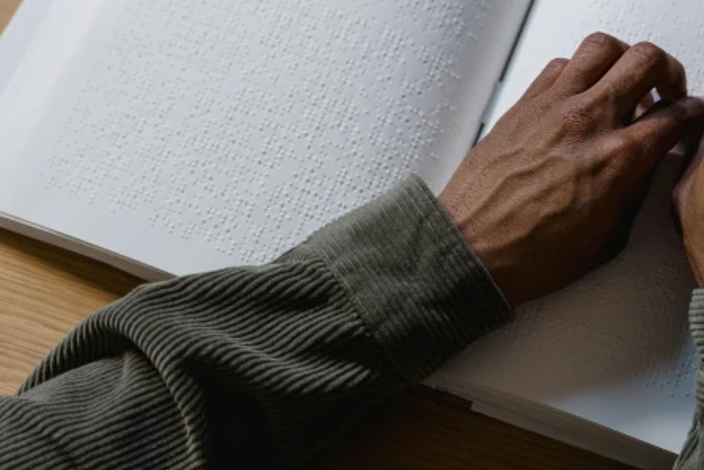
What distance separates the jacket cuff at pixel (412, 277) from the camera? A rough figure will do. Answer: 32in
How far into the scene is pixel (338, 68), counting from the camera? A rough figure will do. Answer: 34in
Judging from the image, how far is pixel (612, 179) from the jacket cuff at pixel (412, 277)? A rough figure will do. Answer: 4in
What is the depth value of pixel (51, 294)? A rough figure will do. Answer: 34in
